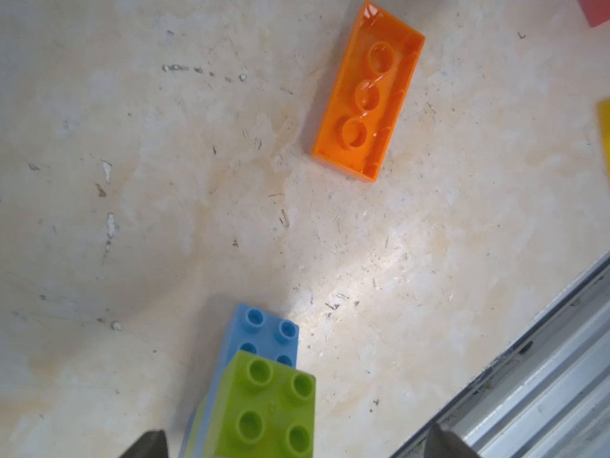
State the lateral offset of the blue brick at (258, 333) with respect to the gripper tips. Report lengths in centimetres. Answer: 1.3 centimetres to the left
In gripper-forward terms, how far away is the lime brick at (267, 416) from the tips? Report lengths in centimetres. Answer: ~0.6 centimetres
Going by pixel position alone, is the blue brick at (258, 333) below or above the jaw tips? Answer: above
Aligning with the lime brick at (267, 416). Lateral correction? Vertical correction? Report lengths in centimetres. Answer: 0.7 centimetres to the left; 0.2 centimetres up
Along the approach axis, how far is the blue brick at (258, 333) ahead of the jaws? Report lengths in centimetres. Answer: ~4.5 centimetres
